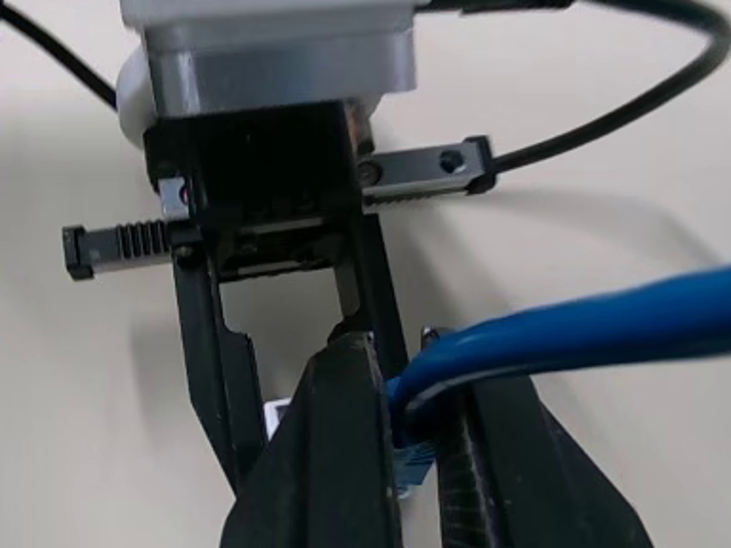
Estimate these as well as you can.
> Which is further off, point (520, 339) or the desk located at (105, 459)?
The desk located at (105, 459)
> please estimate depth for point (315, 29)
11.0 centimeters
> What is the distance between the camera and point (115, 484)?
18.3 centimeters
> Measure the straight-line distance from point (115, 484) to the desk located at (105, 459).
0.8 centimeters
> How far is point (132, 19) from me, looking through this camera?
10.5 centimeters
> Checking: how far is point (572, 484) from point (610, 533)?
0.5 centimeters
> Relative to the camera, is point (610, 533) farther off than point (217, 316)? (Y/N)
N
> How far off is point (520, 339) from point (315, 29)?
6.5 centimeters
